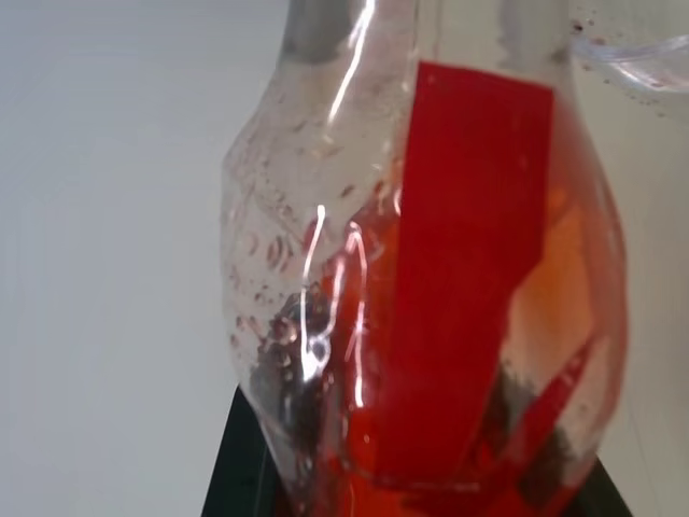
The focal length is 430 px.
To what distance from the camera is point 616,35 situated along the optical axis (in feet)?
0.816

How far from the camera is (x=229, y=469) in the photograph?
0.207 feet

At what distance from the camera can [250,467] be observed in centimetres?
6.1
